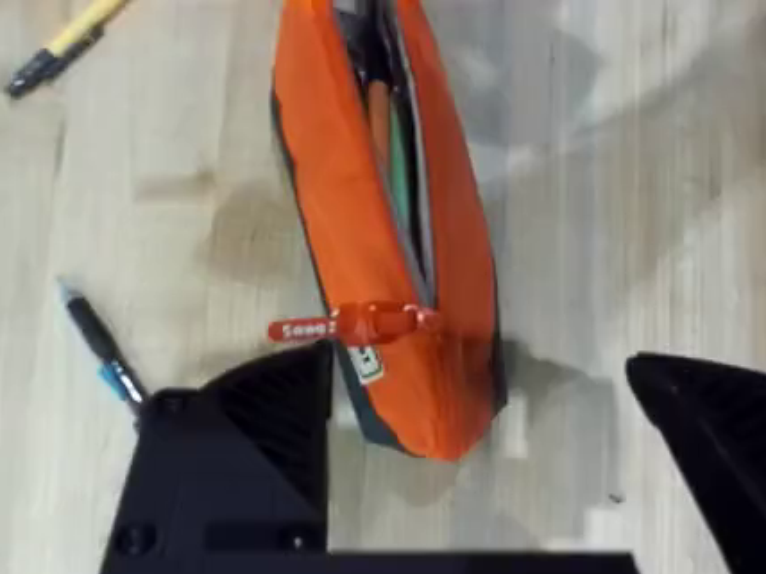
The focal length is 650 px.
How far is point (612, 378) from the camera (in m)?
0.34
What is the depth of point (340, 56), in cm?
26.5
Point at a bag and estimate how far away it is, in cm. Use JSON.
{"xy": [369, 133], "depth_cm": 26.6}
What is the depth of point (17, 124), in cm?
37.5
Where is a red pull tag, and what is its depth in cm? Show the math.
Position in the image: (365, 324)
Opposite edges: (269, 330), (438, 320)
Size in the image = √((438 − 269)² + (330 − 320)²) = 169 px
Actual size ≈ 6.6 cm
Distance from the camera = focal length × actual size / size in the image = 650 × 6.6 / 169 = 25.4 cm
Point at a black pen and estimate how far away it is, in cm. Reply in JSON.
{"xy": [119, 376], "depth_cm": 34.7}
